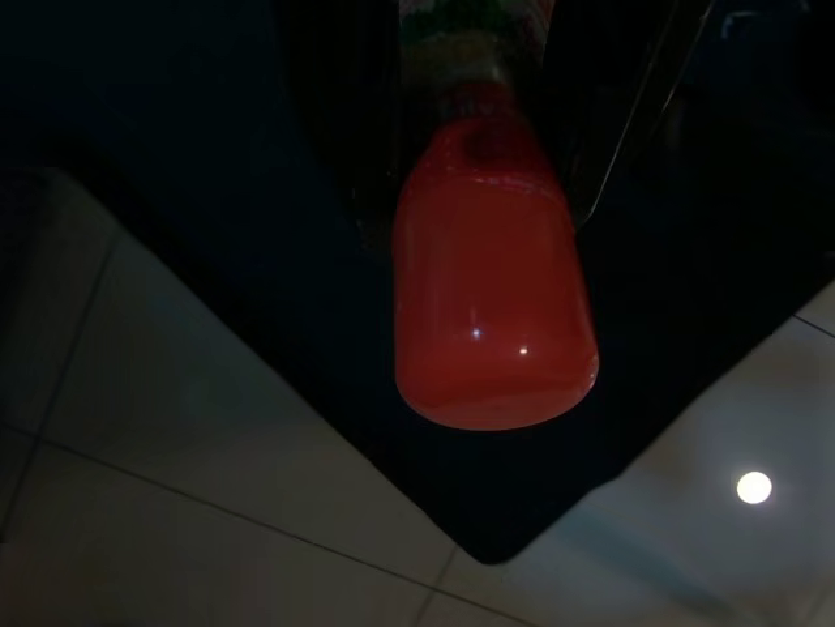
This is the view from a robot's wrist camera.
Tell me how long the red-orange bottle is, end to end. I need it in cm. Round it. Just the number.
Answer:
5
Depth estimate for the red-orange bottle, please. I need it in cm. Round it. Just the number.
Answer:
6
